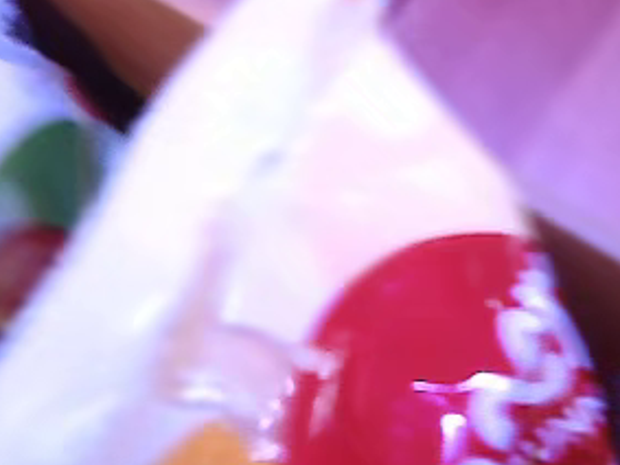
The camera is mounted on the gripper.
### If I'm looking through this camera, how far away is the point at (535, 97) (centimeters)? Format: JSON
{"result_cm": 23.9}

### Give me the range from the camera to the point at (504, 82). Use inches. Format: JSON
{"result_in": 9.4}

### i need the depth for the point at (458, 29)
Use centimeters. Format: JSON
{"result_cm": 24.5}

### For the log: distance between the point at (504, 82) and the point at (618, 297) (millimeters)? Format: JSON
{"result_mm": 86}

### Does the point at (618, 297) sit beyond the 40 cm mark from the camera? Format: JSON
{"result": false}

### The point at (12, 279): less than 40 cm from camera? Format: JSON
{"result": true}

